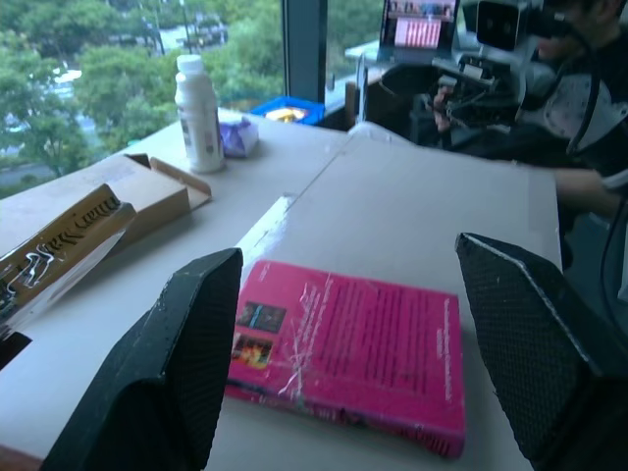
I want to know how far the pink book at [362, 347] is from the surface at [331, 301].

approximately 6.0 cm

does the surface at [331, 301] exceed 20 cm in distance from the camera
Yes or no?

yes

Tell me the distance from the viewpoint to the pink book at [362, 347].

approximately 34.1 cm

